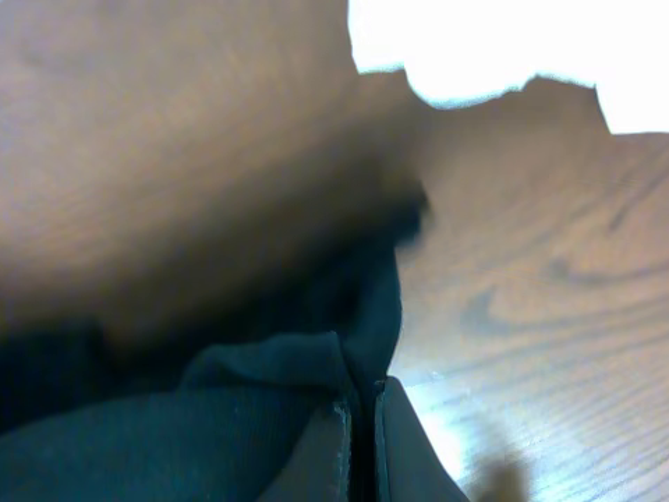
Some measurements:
<question>depth from camera for point (x=639, y=410)
Report lengths in inches. Reply in plain English.</question>
<answer>12.7in, roughly.</answer>
<question>Which sits further from the lens, point (x=314, y=244) or point (x=608, y=375)? Reply in plain English.</question>
<answer>Point (x=314, y=244), by depth.</answer>
<question>How far are point (x=608, y=375) and point (x=576, y=350) from each other? Report lengths in inches. Reply in plain English.</question>
<answer>Approximately 1.1in.</answer>
<question>Give the depth of point (x=576, y=350) relative to the camera. Report lengths in inches. Reply in plain English.</question>
<answer>13.3in, roughly.</answer>
<question>Along the viewing direction, how far away is point (x=573, y=126)? Report lengths in inches. Reply in plain English.</question>
<answer>The depth is 13.8in.</answer>
<question>Is the gap between the camera and point (x=634, y=470) smaller than 30in? True or false?</question>
<answer>True.</answer>
<question>depth from camera for point (x=662, y=89)
Report lengths in inches. Reply in plain English.</question>
<answer>Close to 12.7in.</answer>
